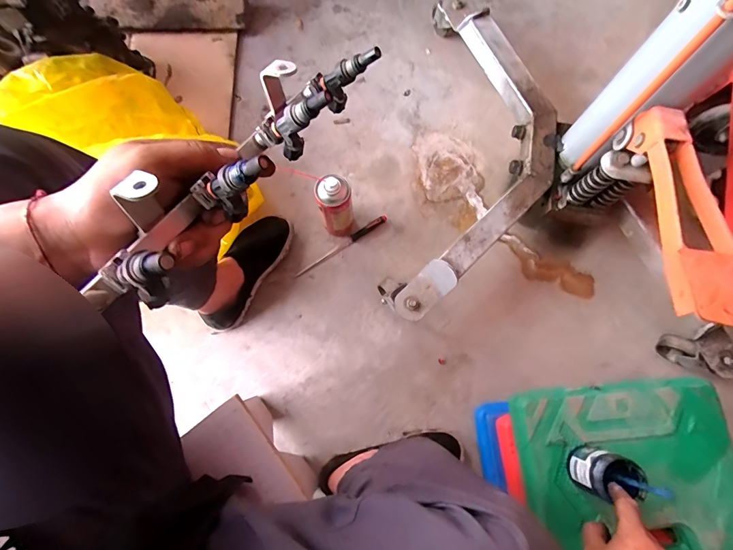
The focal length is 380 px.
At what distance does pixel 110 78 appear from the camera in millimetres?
665

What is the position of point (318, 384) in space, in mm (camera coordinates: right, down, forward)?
(-93, 213, 732)

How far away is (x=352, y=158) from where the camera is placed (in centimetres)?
85.7

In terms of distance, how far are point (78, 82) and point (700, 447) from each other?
3.639 ft

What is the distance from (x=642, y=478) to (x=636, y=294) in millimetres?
442

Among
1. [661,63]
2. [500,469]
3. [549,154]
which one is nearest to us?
[661,63]

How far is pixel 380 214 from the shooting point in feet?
2.678

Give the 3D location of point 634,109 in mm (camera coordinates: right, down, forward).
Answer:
(370, -229, 522)

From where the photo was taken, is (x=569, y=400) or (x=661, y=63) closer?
(x=661, y=63)

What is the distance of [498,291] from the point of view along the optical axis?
78.6 centimetres

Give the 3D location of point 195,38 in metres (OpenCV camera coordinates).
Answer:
(-0.410, -0.566, 0.905)

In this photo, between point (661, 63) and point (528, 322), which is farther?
point (528, 322)

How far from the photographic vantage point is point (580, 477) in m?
0.489

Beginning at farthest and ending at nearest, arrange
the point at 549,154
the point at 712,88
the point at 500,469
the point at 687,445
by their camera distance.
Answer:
the point at 712,88 → the point at 549,154 → the point at 500,469 → the point at 687,445

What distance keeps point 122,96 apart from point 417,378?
0.773 metres

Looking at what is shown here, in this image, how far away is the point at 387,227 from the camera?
0.813m

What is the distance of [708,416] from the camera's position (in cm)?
54.4

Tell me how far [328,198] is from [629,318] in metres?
0.653

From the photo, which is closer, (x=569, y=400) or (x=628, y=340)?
(x=569, y=400)

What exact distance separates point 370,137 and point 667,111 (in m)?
0.542

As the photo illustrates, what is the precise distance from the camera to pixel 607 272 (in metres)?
0.797

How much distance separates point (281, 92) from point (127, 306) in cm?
29.1

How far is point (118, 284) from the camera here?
0.215 metres
